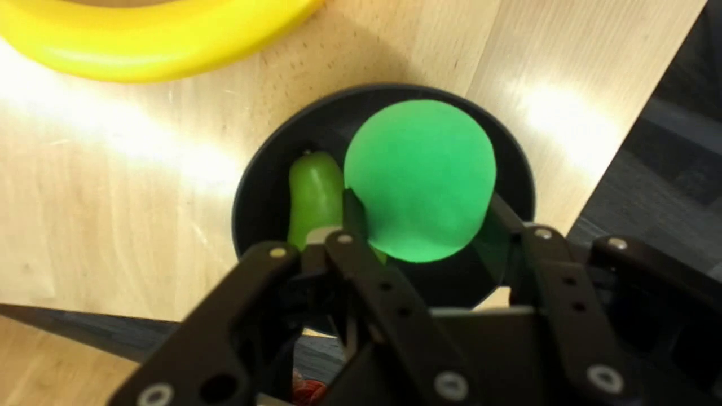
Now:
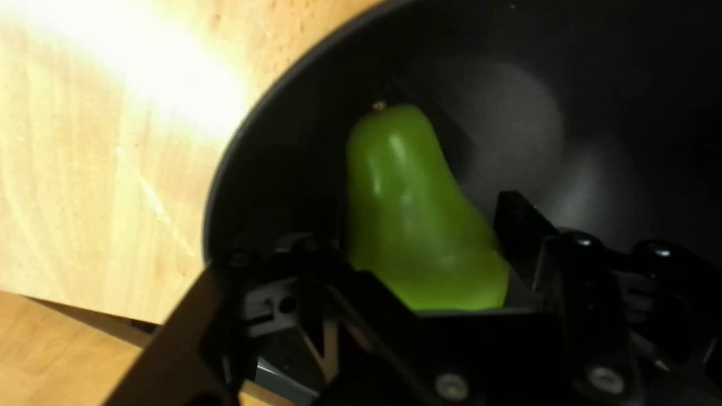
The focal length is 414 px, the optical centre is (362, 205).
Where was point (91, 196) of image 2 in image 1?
[164, 239]
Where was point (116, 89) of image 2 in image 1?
[175, 174]
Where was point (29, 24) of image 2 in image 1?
[128, 149]
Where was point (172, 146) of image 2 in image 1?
[208, 200]
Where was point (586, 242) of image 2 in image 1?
on the gripper
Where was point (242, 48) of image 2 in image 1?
[240, 140]
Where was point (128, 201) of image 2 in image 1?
[185, 239]
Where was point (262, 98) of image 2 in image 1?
[249, 165]
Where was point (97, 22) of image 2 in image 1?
[163, 141]
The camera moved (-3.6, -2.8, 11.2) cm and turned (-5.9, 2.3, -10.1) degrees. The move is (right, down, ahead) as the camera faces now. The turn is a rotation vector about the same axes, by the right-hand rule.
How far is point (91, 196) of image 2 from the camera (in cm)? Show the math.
Same point in image 1: (164, 239)
Lens distortion: small
Without the rotation = (164, 239) rotated by (5.9, -2.3, 10.1) degrees = (144, 159)
Parallax in x = 144 - 91 = 53 px
Pixels from centre = 144 - 362 = -218 px
Depth = (focal length * move right - pixels from centre * move ahead) / parallax = (414 * (-3.6) - (-218) * 11.2) / 53 = (-1490.4 - (-2441.6)) / 53 = 951.2 / 53 = 17.9 cm
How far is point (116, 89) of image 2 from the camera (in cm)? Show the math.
Same point in image 1: (175, 174)
Lens distortion: small
Without the rotation = (175, 174) rotated by (5.9, -2.3, 10.1) degrees = (164, 95)
Parallax in x = 164 - 116 = 48 px
Pixels from centre = 164 - 362 = -198 px
Depth = (focal length * move right - pixels from centre * move ahead) / parallax = (414 * (-3.6) - (-198) * 11.2) / 48 = (-1490.4 - (-2217.6)) / 48 = 727.2 / 48 = 15.2 cm
